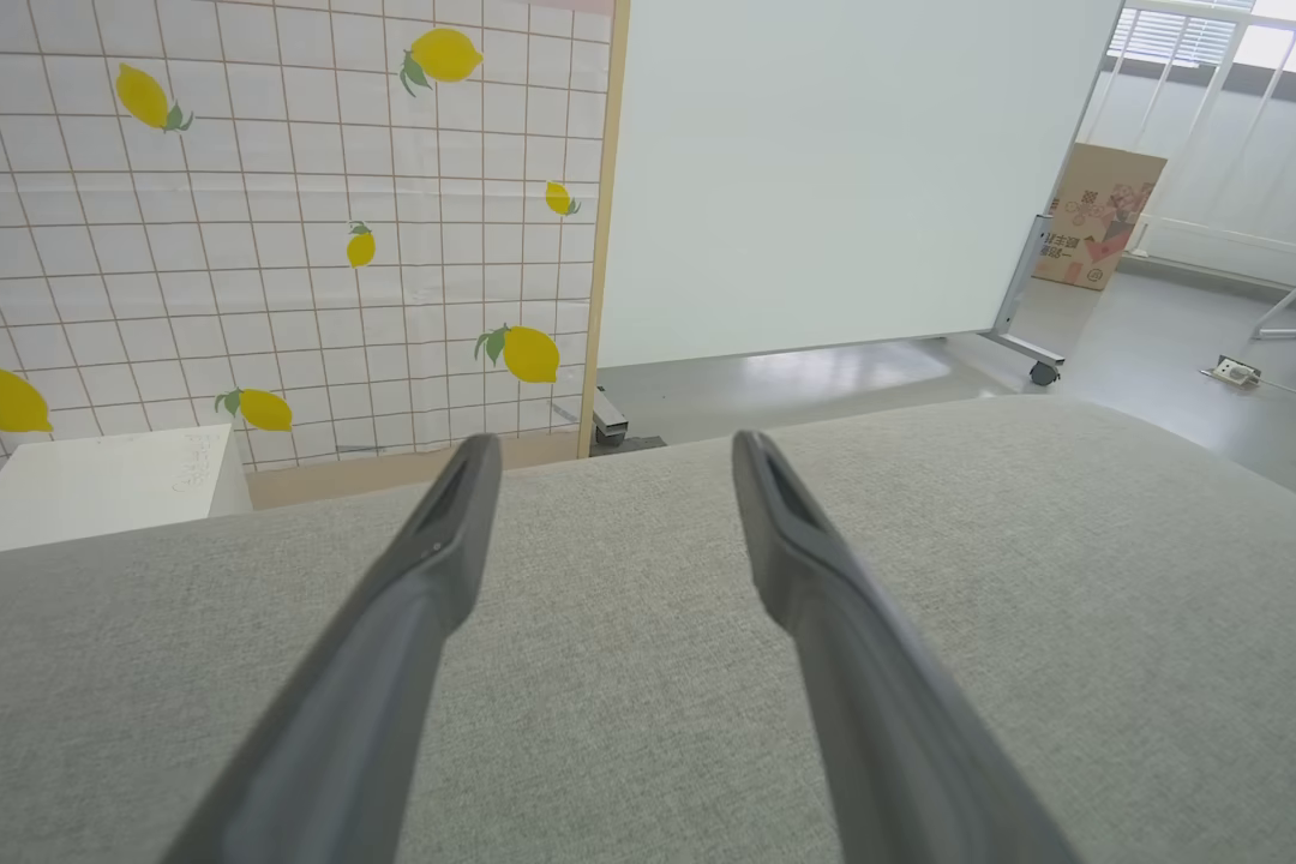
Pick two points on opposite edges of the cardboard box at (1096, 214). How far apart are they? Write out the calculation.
Actual span ~ 49.8 cm
Edge pixels: (1071, 285), (1121, 150)
Span in the image = sqrt((1121 - 1071)**2 + (285 - 150)**2) = 144 px
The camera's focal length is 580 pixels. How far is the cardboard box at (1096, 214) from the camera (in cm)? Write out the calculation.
Depth = focal length * actual span / span in the image = 580 * 49.8 / 144 = 200.6 cm
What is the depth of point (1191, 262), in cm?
232.3
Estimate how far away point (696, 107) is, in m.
0.909
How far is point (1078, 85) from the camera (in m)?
1.192
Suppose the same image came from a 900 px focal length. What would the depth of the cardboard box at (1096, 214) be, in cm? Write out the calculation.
Depth = focal length * actual span / span in the image = 900 * 49.8 / 144 = 311.2 cm
